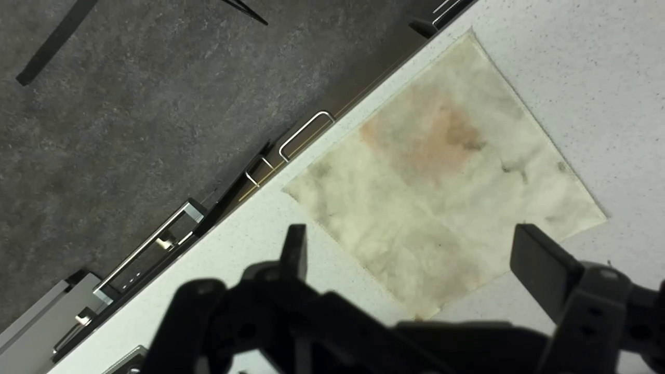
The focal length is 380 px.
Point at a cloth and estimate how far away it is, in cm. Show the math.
Location: (449, 170)
Edges: (355, 257), (538, 125)
Apparent size = sqrt((538 - 355)^2 + (257 - 125)^2) = 226 px
Physical size ≈ 28.9 cm
Distance = focal length * physical size / apparent size = 380 * 28.9 / 226 = 48.6 cm
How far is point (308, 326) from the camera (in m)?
0.090
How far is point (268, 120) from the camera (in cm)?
141.7
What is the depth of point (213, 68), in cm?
134.6
